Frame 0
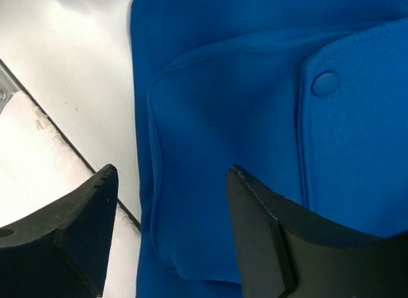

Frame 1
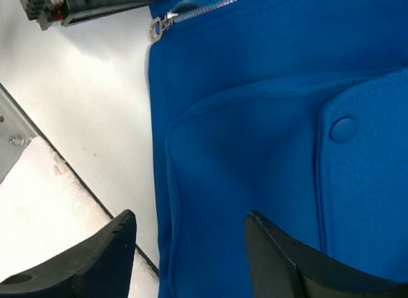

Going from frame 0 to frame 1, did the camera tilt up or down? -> Up.
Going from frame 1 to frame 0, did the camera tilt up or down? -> Down.
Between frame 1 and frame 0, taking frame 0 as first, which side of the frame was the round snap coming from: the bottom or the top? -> The top.
